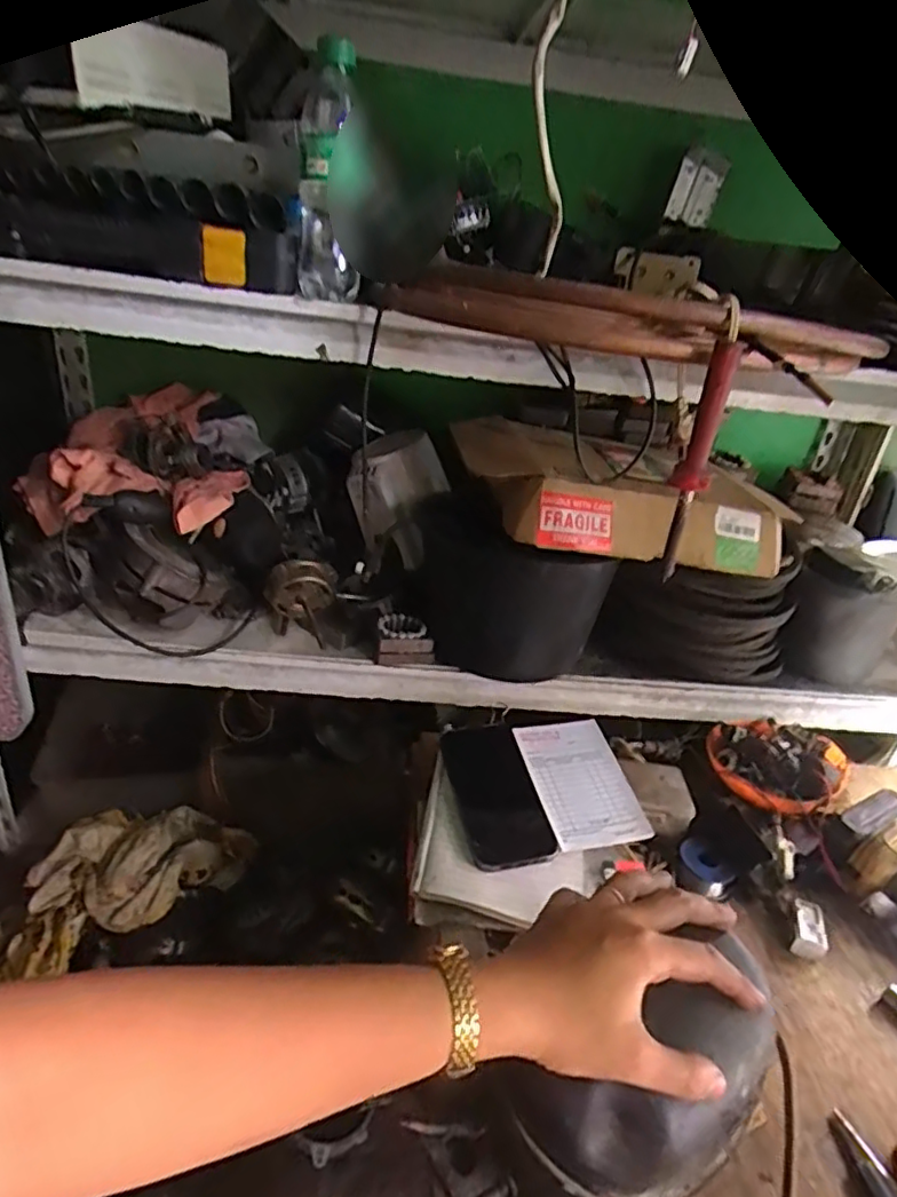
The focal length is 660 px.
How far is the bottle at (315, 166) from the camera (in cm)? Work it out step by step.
Endpoints: (327, 36), (327, 301)
Physical size ≈ 23.3 cm
Apparent size = 301 − 36 = 265 px
Depth = focal length × physical size / apparent size = 660 × 23.3 / 265 = 58.0 cm
